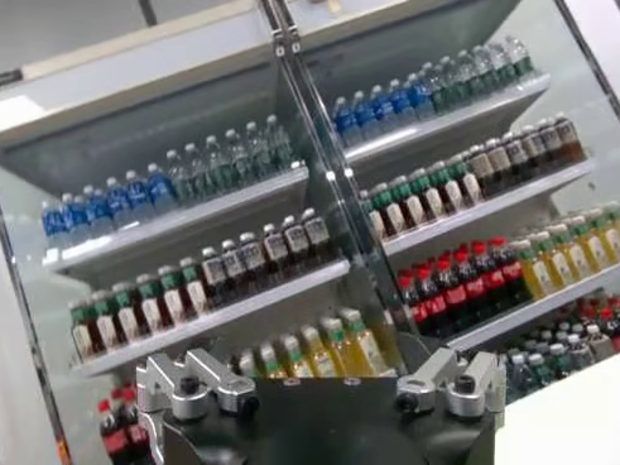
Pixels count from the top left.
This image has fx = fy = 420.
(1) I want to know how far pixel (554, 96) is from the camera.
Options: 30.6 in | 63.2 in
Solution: 63.2 in
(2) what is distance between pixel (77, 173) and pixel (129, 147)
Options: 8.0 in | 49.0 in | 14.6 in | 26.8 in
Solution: 8.0 in
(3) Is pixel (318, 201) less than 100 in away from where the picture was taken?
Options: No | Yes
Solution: Yes
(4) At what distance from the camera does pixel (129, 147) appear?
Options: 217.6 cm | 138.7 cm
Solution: 138.7 cm
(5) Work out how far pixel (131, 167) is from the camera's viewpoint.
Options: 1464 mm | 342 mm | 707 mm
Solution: 1464 mm
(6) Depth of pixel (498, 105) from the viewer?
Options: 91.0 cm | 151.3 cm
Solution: 151.3 cm
